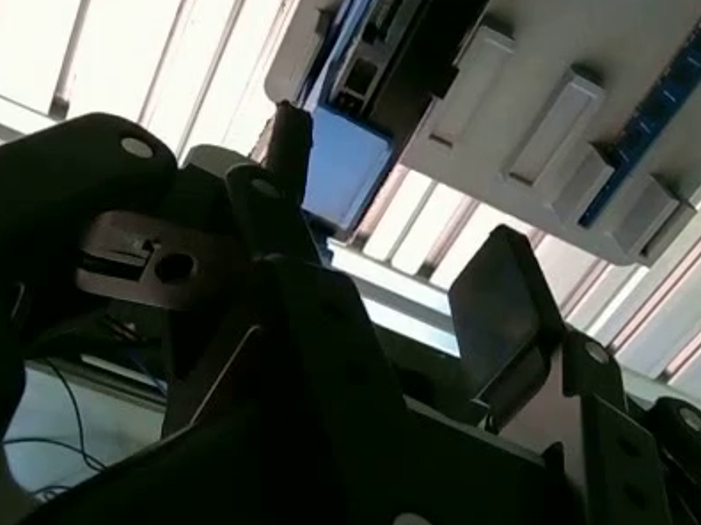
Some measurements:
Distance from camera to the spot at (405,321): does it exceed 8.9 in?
Yes
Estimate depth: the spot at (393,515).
2.6 in.
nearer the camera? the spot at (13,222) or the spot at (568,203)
Looks like the spot at (13,222).
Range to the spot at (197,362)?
It's about 4.0 in away.
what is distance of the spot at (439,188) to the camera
The spot at (439,188) sits about 13.6 in away.
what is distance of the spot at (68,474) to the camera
That's 57.1 in.
